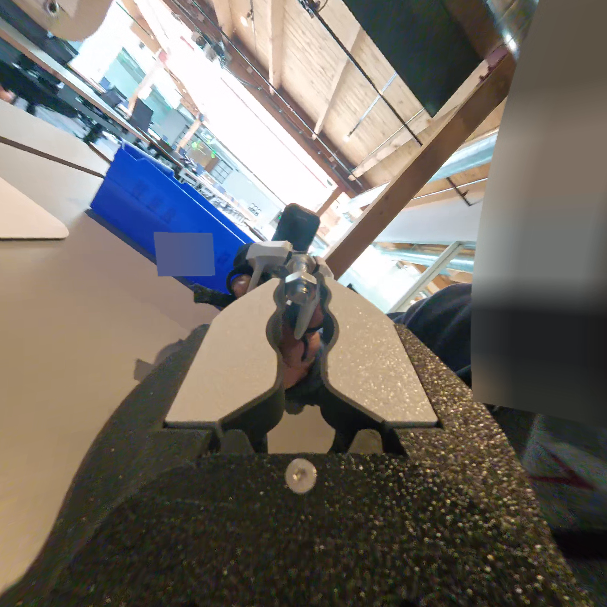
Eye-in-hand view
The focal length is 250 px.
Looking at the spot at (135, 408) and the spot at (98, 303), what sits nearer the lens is the spot at (135, 408).
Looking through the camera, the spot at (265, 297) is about 4.3 in away.
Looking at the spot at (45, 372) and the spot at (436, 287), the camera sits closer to the spot at (45, 372).
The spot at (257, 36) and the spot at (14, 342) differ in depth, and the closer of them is the spot at (14, 342).
